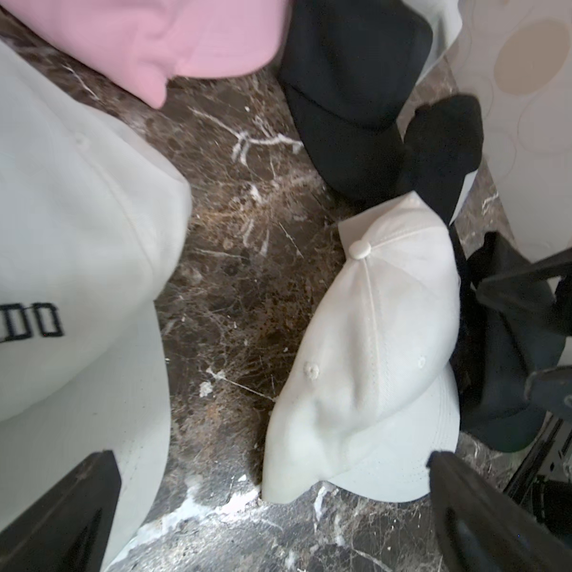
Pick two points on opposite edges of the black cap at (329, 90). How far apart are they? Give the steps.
Actual size ~ 13.2 cm
Edges: (279, 79), (401, 107)
Size in pixels = sqrt((401 - 279)**2 + (107 - 79)**2) = 125 px
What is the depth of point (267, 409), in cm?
22.4
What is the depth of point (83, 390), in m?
0.15
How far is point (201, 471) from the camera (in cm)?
19.1
